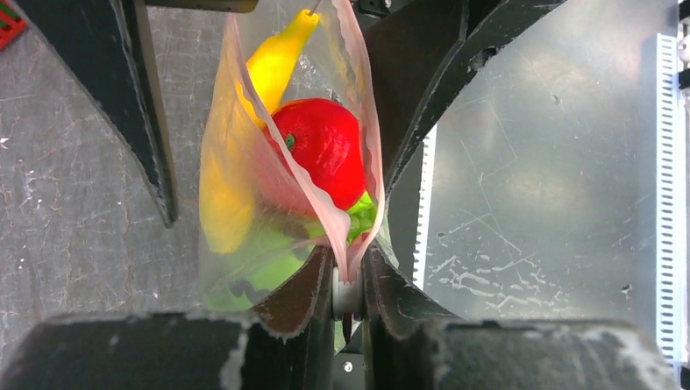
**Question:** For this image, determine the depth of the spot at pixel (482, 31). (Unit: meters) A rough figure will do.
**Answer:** Maybe 0.11 meters.

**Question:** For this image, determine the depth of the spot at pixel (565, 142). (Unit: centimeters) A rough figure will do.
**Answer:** It's about 50 centimeters away.

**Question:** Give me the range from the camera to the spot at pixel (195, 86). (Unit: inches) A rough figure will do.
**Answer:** Depth: 17 inches.

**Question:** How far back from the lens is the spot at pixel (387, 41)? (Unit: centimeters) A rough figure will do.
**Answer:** I'd say 15 centimeters.

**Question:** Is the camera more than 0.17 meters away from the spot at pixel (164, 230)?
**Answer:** yes

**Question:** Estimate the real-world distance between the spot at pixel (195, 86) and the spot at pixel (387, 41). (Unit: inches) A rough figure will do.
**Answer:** 14 inches or so.

